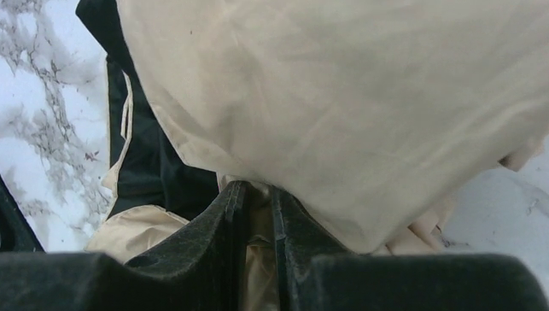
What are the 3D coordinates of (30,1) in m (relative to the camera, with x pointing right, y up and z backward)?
(-0.205, 0.129, -0.302)

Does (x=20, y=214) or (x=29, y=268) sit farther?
(x=20, y=214)

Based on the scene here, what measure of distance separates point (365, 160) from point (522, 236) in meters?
0.05

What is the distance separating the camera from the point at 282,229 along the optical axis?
0.10 m

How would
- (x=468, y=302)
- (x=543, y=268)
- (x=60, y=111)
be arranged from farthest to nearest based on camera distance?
(x=60, y=111)
(x=543, y=268)
(x=468, y=302)

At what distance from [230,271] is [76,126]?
194 mm

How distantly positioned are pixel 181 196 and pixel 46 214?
159 millimetres

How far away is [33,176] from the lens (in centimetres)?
26.5

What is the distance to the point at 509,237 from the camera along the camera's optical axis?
0.11 metres

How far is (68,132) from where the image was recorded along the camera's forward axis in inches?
9.74

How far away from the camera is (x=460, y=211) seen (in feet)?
0.40

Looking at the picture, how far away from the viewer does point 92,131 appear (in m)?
0.23

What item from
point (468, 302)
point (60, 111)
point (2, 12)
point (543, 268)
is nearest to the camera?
point (468, 302)

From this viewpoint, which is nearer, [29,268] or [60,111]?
[29,268]

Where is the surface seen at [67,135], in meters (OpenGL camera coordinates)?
(-0.140, 0.014, -0.248)

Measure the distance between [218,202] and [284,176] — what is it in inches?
0.90

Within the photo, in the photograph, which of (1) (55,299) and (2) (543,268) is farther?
(2) (543,268)

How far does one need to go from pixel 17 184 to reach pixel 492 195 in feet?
1.01

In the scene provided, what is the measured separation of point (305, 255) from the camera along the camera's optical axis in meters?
0.08

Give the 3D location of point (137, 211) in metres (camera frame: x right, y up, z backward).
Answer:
(-0.054, -0.022, -0.146)

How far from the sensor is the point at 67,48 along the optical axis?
26.2 centimetres

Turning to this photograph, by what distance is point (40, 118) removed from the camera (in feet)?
0.89

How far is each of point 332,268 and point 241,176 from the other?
0.10m
